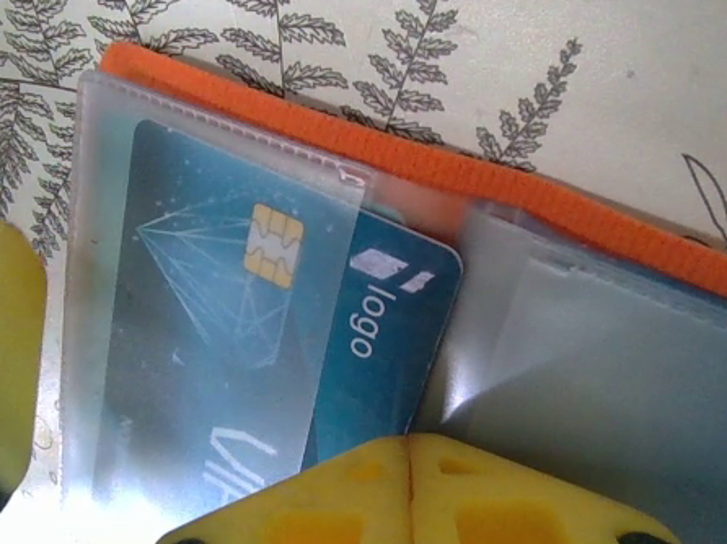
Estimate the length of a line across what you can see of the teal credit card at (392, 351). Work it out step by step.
Actual size ≈ 1.6 cm
Opposite edges: (330, 337), (432, 361)
Size in the image = √((432 − 330)² + (361 − 337)²) = 105 px
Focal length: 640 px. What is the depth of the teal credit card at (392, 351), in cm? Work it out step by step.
Distance from the camera = focal length × actual size ÷ size in the image = 640 × 1.6 ÷ 105 = 9.8 cm
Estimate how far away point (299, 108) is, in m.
0.09
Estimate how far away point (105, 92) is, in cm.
10.6
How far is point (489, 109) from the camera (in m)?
0.08
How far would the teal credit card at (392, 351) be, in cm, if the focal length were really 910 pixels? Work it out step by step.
Distance from the camera = focal length × actual size ÷ size in the image = 910 × 1.6 ÷ 105 = 13.9 cm
